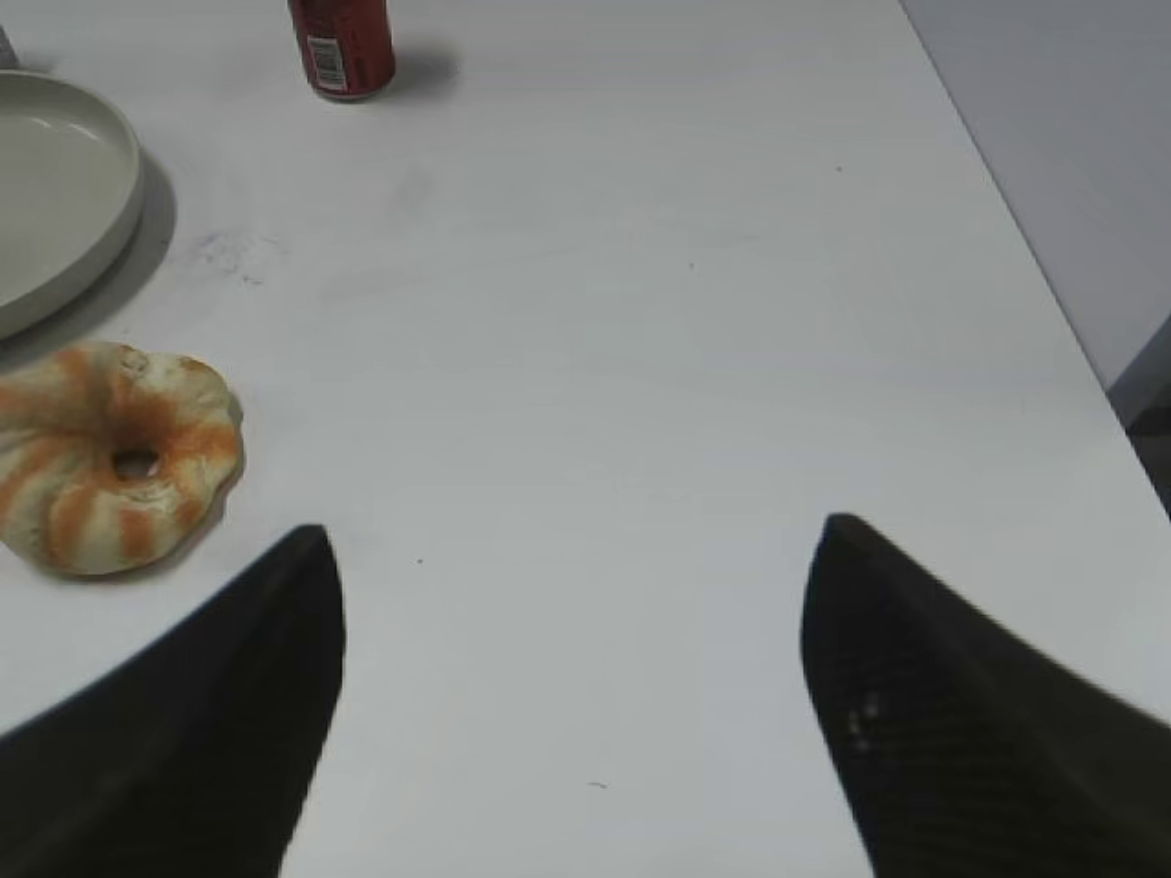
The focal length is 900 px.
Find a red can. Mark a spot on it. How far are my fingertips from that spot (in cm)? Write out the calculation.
Where the fingertips would meet: pixel (580, 594), depth: about 12.1 cm
Red can: pixel (343, 44), depth: about 52.5 cm
Forward = object depth - fingertip depth = 52.5 - 12.1 = 40.4 cm
Right of the fingertips: about -14.2 cm
Down from the fingertips: about -23.5 cm
Straight-line distance = sqrt(forward^2 + right^2 + down^2) = sqrt(40.4^2 + (-14.2)^2 + (-23.5)^2) = 48.8 cm
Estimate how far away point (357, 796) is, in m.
0.318
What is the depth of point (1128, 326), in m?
0.391
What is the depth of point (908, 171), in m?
0.497
